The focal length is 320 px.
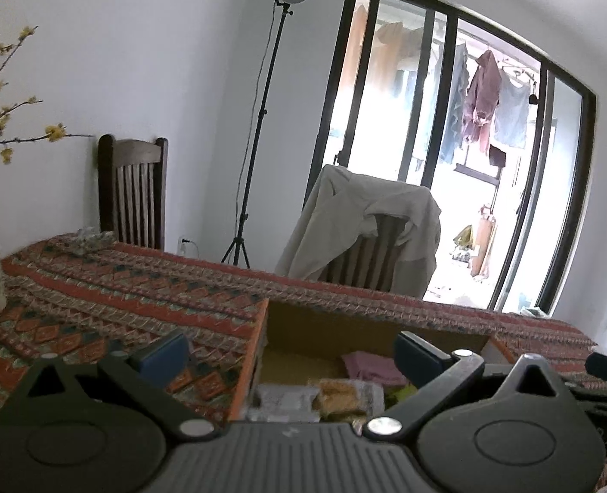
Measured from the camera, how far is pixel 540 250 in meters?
2.26

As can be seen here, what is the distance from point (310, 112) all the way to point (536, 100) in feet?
7.86

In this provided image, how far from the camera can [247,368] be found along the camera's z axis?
245 millimetres

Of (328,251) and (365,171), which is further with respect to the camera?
(365,171)

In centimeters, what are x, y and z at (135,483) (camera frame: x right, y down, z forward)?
(-2.8, 3.9, 3.7)

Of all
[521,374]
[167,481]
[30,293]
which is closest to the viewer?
[167,481]

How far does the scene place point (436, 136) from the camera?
1.90 metres

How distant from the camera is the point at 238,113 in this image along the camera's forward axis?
5.623 feet

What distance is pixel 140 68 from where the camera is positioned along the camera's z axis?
0.74 meters

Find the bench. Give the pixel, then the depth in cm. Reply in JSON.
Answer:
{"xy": [79, 304], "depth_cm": 36.8}

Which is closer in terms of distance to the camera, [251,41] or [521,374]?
[521,374]

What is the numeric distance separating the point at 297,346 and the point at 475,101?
286.2cm

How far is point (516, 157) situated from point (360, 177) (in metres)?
2.97

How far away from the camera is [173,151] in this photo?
3.895ft

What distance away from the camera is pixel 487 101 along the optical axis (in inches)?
90.84

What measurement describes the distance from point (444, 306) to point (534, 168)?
2.06 metres

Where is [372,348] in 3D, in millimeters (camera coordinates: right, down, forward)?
(89, 131, 395)

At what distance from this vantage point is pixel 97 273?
0.46 meters
